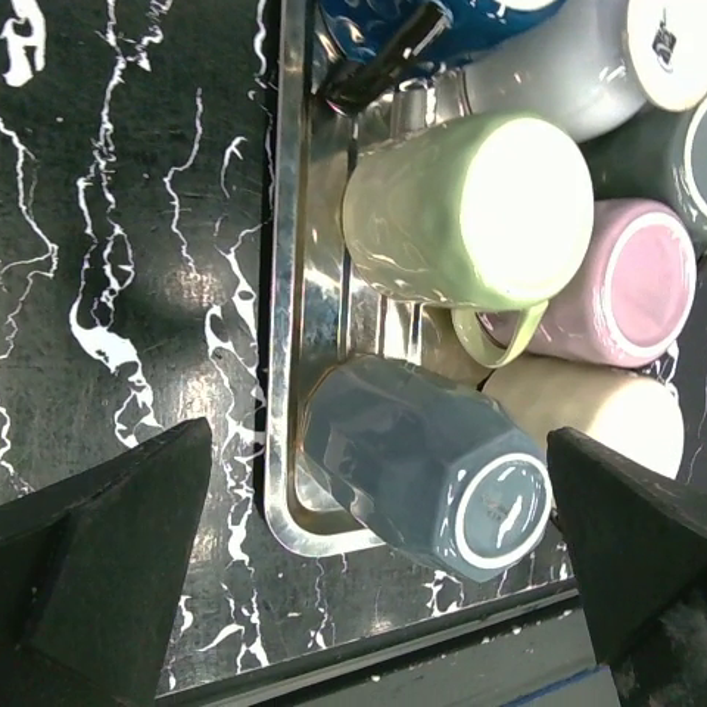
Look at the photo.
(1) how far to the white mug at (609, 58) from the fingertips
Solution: Around 8.2 inches to the white mug at (609, 58).
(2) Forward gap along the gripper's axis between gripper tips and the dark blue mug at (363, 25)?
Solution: Approx. 7.6 inches.
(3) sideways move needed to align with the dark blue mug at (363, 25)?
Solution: Around 0.4 inches left.
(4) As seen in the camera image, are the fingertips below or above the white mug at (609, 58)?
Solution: The fingertips appear below the white mug at (609, 58) in the camera image.
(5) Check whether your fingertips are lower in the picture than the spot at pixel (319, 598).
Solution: No.
